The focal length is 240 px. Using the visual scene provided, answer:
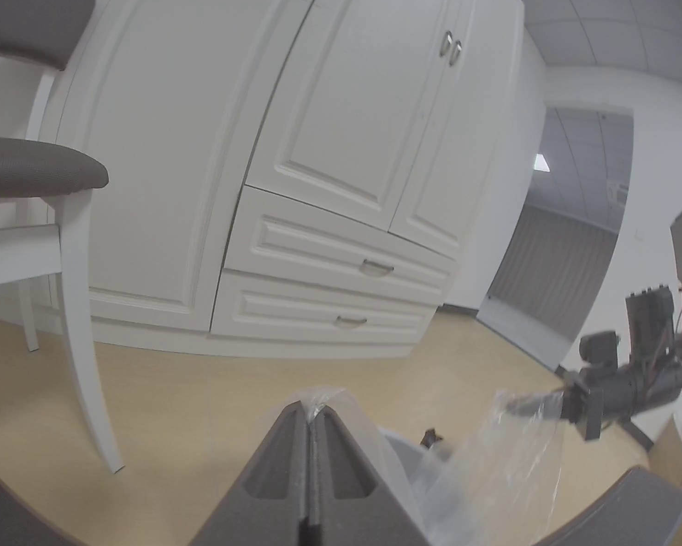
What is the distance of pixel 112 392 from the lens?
1.016 ft

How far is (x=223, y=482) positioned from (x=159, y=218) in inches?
19.62

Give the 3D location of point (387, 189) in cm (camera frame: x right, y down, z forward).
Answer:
(12.4, -21.7, 60.8)

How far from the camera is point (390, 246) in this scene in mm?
670

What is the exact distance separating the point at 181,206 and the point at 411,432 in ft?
2.538

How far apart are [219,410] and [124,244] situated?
0.400 meters

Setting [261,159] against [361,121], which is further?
[361,121]

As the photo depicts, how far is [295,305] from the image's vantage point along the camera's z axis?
23.92 inches

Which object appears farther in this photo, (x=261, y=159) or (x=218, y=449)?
(x=261, y=159)

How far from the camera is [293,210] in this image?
50.1 cm

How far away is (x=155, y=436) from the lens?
288 mm

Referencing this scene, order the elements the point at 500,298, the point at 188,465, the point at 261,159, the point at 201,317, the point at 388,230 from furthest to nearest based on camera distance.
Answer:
the point at 500,298
the point at 388,230
the point at 201,317
the point at 261,159
the point at 188,465

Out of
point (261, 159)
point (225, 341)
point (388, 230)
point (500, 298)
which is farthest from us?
point (500, 298)

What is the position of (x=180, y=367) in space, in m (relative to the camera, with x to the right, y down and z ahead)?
(-0.380, 0.229, 0.469)

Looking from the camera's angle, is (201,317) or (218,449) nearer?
(218,449)

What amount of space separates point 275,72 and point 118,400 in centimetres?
72.4

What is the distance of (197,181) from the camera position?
15.46 inches

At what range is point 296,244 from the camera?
534 millimetres

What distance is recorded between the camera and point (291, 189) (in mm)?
490

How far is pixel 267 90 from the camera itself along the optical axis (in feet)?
1.273

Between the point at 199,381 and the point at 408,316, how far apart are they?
69.6 centimetres

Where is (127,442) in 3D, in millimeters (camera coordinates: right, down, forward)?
(-353, 290, 248)

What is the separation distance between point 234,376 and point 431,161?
0.790 m
